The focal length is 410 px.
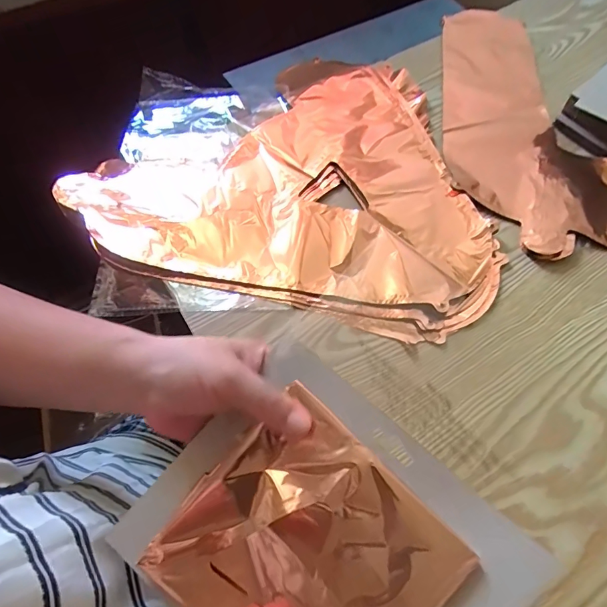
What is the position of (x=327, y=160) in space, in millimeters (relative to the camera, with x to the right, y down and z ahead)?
(26, -159, 460)

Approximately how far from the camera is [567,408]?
0.349 meters

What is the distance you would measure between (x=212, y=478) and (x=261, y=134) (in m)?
0.378

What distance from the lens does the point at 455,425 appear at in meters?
0.340

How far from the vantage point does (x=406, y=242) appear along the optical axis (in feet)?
1.370

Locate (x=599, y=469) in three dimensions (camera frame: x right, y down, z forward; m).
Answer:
(0.234, 0.132, 0.327)

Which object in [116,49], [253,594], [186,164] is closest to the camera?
[253,594]

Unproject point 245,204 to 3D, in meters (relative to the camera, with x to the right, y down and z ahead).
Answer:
(-0.060, -0.103, 0.431)

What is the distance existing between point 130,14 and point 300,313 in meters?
0.719

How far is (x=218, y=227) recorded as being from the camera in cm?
41.4

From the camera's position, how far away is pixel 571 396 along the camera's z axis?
1.160 ft

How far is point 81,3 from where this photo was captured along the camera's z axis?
716mm

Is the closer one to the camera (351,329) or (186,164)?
(351,329)

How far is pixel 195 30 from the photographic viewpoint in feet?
2.830

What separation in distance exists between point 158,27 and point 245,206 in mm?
632

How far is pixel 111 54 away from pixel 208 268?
2.336 ft

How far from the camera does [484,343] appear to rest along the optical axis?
37.4 centimetres

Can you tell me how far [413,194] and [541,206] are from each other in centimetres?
13.8

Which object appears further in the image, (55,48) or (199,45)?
(199,45)

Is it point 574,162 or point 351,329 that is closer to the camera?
point 351,329

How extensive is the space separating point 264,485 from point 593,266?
1.280 ft

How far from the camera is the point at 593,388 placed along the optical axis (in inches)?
14.06

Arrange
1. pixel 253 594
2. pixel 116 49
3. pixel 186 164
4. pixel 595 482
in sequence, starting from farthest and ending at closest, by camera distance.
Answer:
pixel 116 49, pixel 186 164, pixel 595 482, pixel 253 594
